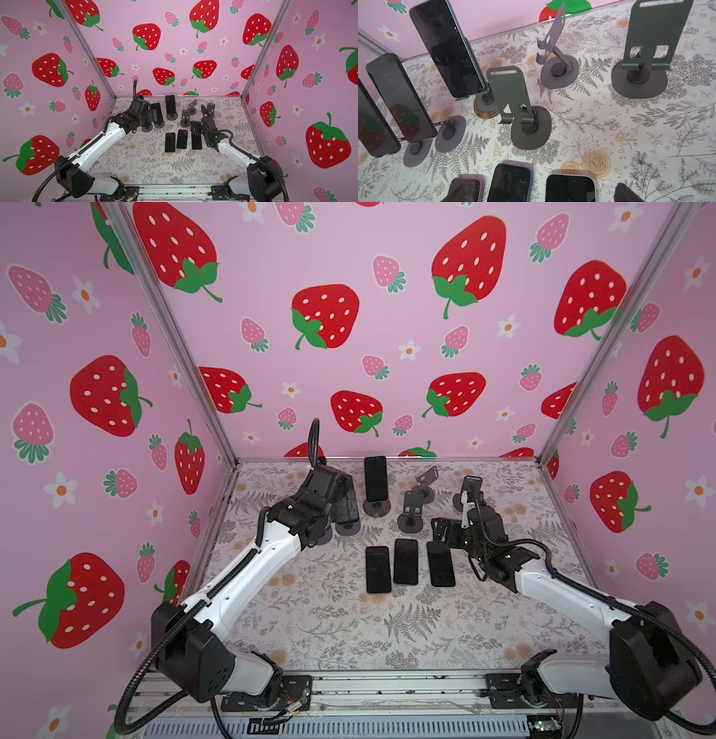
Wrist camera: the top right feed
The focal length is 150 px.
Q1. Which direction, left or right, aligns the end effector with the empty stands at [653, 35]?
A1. Right

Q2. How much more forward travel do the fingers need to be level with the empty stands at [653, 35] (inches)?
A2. Roughly 5.7 in

